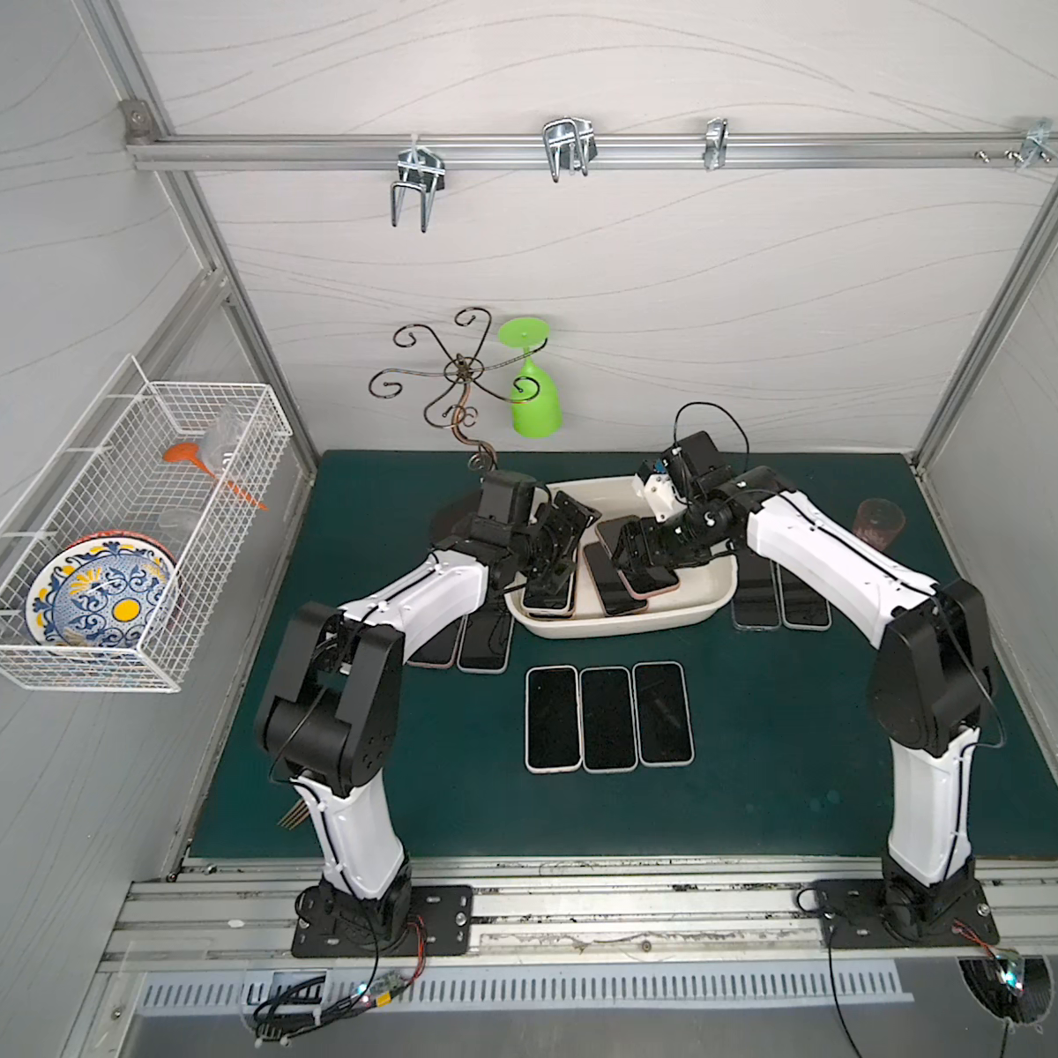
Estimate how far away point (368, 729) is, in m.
0.488
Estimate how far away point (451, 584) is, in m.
0.642
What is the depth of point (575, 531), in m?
0.838
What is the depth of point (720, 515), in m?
0.670
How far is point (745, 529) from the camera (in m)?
0.662
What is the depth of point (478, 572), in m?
0.673
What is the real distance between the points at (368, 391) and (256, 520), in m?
0.234
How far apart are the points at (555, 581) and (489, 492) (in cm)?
20.3
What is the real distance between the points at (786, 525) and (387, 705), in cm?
39.5
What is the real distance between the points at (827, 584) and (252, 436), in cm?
64.2
